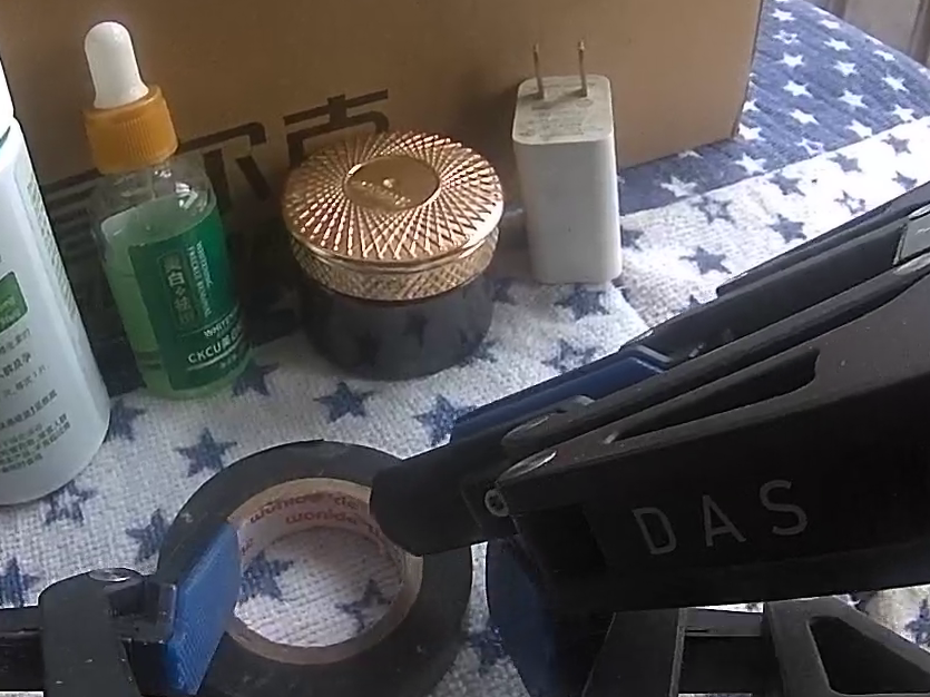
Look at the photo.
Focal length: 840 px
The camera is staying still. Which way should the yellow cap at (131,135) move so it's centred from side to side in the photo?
right

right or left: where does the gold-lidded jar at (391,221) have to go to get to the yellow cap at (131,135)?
left

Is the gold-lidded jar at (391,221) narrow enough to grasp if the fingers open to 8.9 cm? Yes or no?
yes

